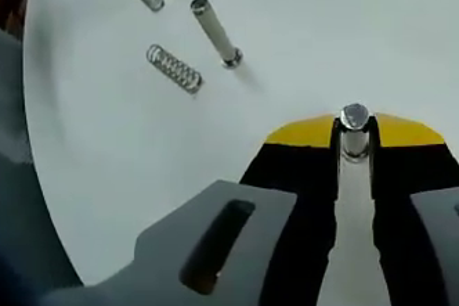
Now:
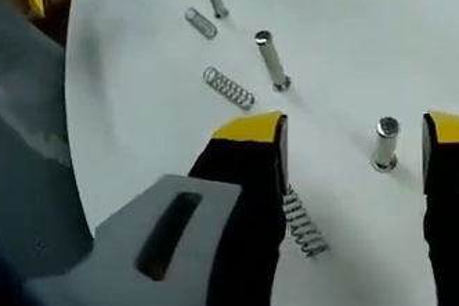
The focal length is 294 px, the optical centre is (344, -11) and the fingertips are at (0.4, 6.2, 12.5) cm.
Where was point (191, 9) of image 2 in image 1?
out of view
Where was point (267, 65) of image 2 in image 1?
[210, 38]
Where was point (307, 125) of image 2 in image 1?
[260, 106]
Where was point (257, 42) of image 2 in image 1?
[194, 11]
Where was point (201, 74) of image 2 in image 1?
[145, 53]
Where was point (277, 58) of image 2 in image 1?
[220, 29]
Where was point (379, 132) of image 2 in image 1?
[346, 125]
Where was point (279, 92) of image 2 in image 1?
[230, 68]
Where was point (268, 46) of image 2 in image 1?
[207, 14]
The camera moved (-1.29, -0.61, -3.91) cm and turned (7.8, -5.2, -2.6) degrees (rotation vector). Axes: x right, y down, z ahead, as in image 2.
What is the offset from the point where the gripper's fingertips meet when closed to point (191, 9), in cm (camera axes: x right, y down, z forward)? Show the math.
In image 1: out of view, so can't triangulate
Depth by eye ≈ 30.5 cm
Right of the camera ≈ -17.7 cm
Down from the camera ≈ 2.2 cm
From the fingertips = (right, down, depth) - fingertips = (-17.7, 2.2, 30.5) - (0.4, 6.2, 12.5) = (-18.1, -4.0, 18.0) cm
Is that point where the fingertips would close? no
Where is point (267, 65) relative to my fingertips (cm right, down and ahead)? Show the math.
In image 1: (210, 38)
Lens distortion: too large to triangulate
Depth by eye ≈ 21.2 cm
Right of the camera ≈ -5.9 cm
Down from the camera ≈ 5.8 cm
From the fingertips = (right, down, depth) - fingertips = (-5.9, 5.8, 21.2) - (0.4, 6.2, 12.5) = (-6.3, -0.4, 8.7) cm
Is that point where the fingertips would close? no
